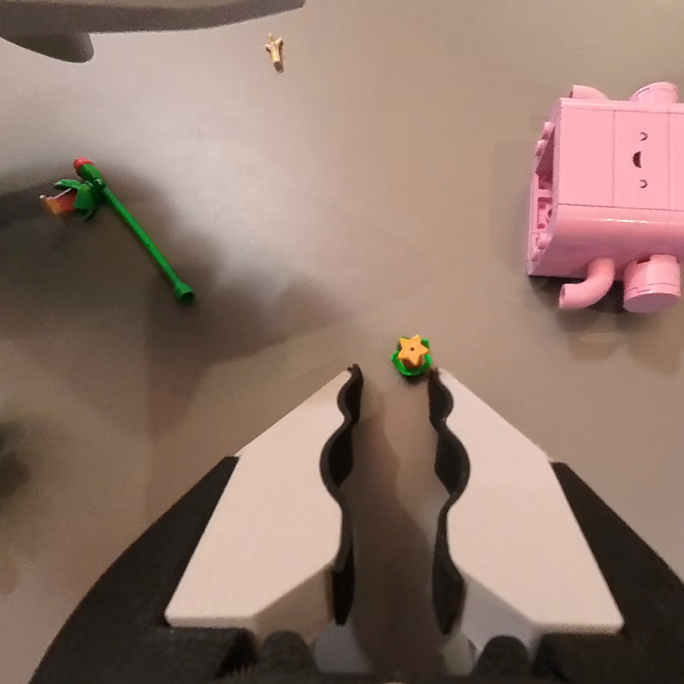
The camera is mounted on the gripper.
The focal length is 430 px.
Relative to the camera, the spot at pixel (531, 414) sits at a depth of 0.14 metres.
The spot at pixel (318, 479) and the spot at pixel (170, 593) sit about 0.03 metres from each other.
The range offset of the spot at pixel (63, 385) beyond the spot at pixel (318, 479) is 0.09 metres.
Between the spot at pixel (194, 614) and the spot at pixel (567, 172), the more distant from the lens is the spot at pixel (567, 172).
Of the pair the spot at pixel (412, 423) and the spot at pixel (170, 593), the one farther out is the spot at pixel (412, 423).
